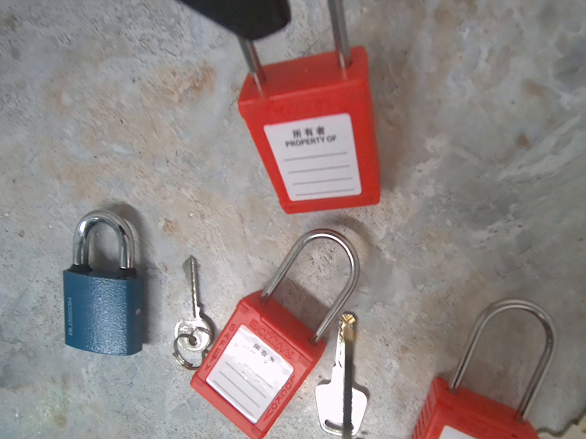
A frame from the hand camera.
Which has the larger distance to the camera, the surface at column 176, row 356 or the held red padlock located at column 315, row 136? Answer in JSON.

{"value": "surface at column 176, row 356"}

How far does the camera sit from the small key located at column 195, row 309? Use mm. Answer in JSON.

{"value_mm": 164}

Which of the surface at column 76, row 311 and the loose red padlock located at column 255, row 377 is at the greater distance from the camera? Answer in JSON.

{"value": "surface at column 76, row 311"}

Assess if the surface at column 506, row 409 is at a larger distance from the camera than the surface at column 207, row 241. Answer in JSON.

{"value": false}

I want to know how far the surface at column 191, row 201 is from the camera. Use mm. Answer in JSON.

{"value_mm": 166}

Tell me the distance between the small key located at column 195, row 309 and the held red padlock located at column 315, row 136. Use mm. Answer in JSON.

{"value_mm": 98}

From this vantage point, how far off is the surface at column 282, row 309? Use mm. Answer in JSON.

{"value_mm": 146}

Find out if the surface at column 322, row 351 is farther than 300 mm from the camera
Answer in JSON.

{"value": false}

